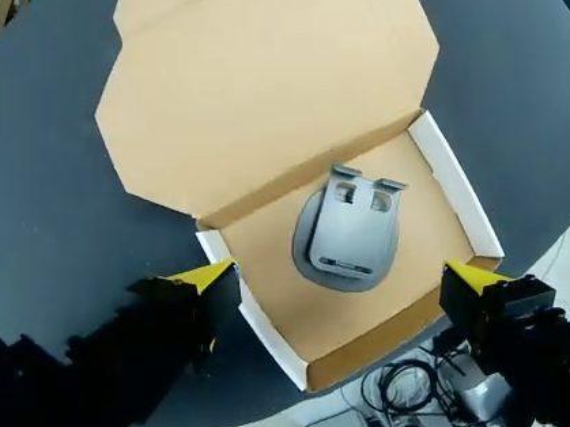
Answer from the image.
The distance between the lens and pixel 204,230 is 204 mm.
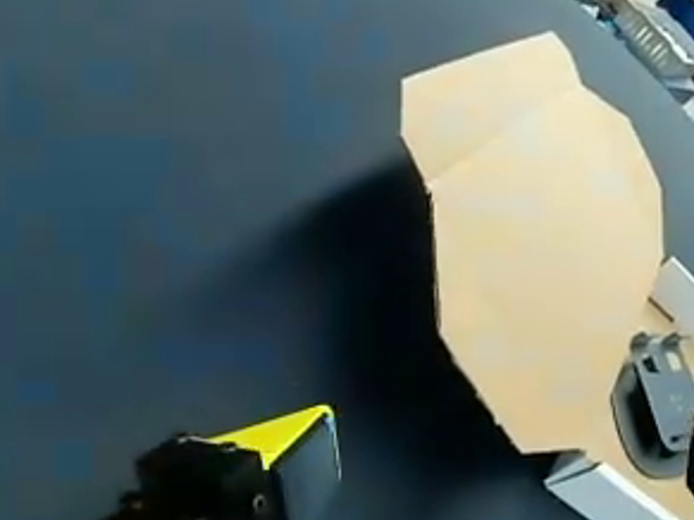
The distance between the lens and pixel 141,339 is 199 mm.
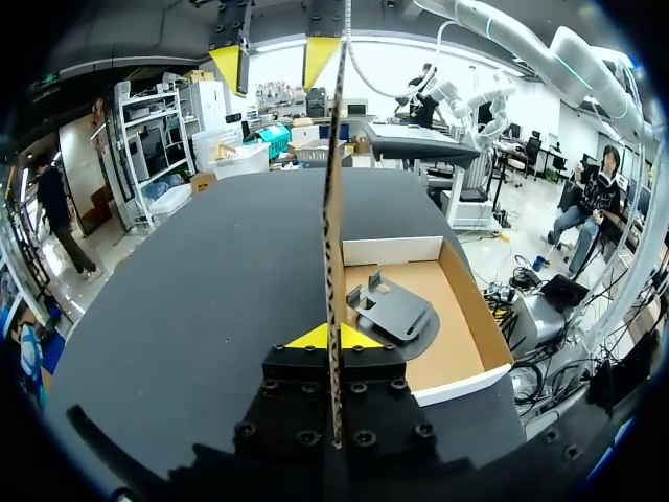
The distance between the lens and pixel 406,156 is 1166 mm.
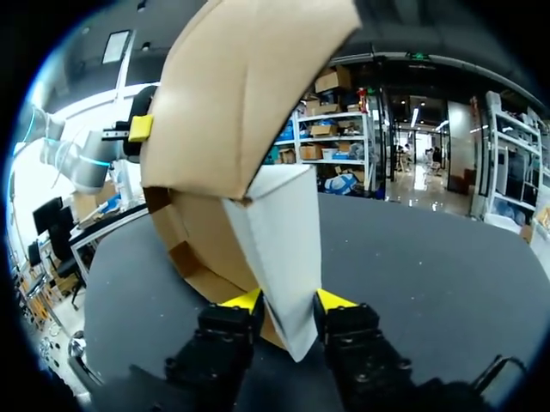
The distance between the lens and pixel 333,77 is 1934 mm.
